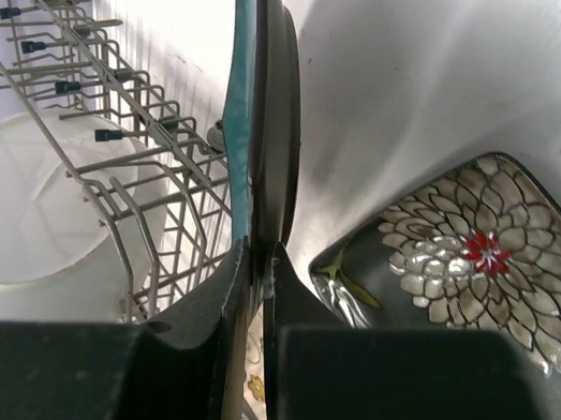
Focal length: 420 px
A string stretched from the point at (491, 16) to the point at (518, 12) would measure 12 millimetres.
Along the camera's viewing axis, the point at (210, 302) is 89 millimetres out.
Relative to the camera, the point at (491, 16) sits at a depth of 205 millimetres.
